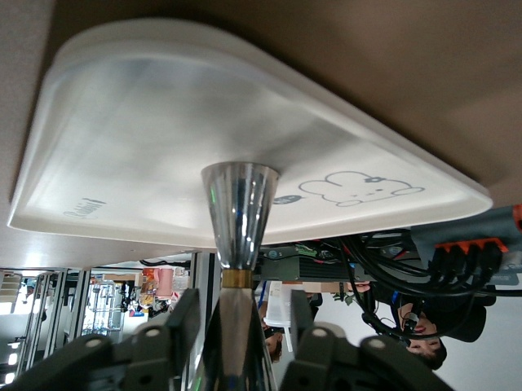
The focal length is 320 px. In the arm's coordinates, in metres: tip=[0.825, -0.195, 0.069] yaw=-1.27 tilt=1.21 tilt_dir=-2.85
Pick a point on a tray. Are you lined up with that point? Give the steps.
Tray: pixel (147, 147)
Spot straight below the gripper: (245, 186)
Offset right in the image ≈ -0.036 m
Offset up in the image ≈ 0.056 m
Image right, in the arm's axes = (cos(yaw), sin(yaw)) = (cos(-1.27), sin(-1.27)) = (0.296, -0.955)
Image up, in the arm's axes = (-sin(yaw), cos(yaw)) = (0.955, 0.296)
Move = offset right × image right + offset up × image up = -0.036 × (0.296, -0.955) + 0.056 × (0.955, 0.296) = (0.043, 0.051) m
Goal = tip + move = (0.825, -0.195) + (0.043, 0.051) = (0.868, -0.144) m
Length of the move = √(0.043² + 0.051²) = 0.067 m
Lined up (within 0.02 m)? 0.067 ≥ 0.02, so no
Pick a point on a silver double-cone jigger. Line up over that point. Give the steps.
Silver double-cone jigger: pixel (240, 212)
Spot straight below the gripper: (245, 186)
Offset right in the image ≈ -0.001 m
Offset up in the image ≈ 0.028 m (as if seen from straight overhead; perspective puts the point's pixel below the landing spot)
Image right, in the arm's axes = (cos(yaw), sin(yaw)) = (cos(-1.27), sin(-1.27)) = (0.296, -0.955)
Image up, in the arm's axes = (-sin(yaw), cos(yaw)) = (0.955, 0.296)
Move = offset right × image right + offset up × image up = -0.001 × (0.296, -0.955) + 0.028 × (0.955, 0.296) = (0.026, 0.009) m
Goal = tip + move = (0.825, -0.195) + (0.026, 0.009) = (0.851, -0.186) m
Length of the move = √(0.026² + 0.009²) = 0.028 m
Lined up before the move (within 0.02 m)? 0.028 ≥ 0.02, so no
